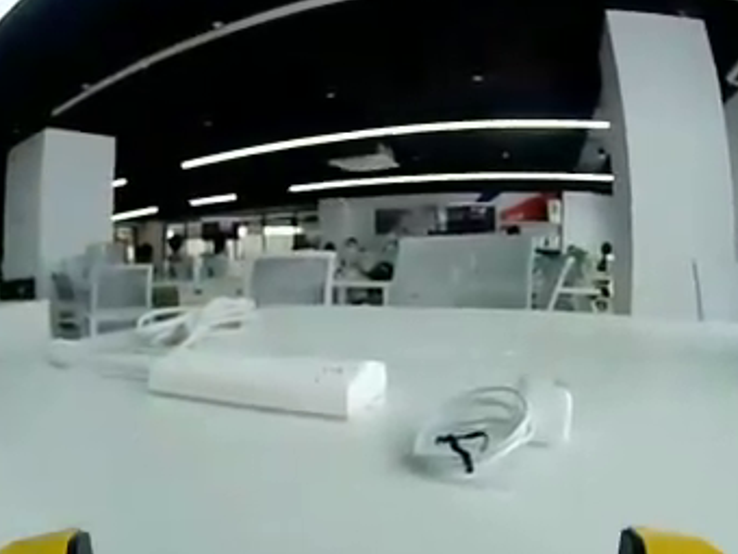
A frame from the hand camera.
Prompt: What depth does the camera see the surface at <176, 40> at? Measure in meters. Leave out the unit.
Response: 3.01

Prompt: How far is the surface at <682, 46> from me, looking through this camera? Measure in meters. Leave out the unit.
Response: 2.37

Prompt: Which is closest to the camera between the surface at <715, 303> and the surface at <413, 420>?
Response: surface at <413, 420>

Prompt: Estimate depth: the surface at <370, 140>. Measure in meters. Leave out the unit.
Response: 4.75

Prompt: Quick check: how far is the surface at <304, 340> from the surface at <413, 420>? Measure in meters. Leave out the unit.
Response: 0.37

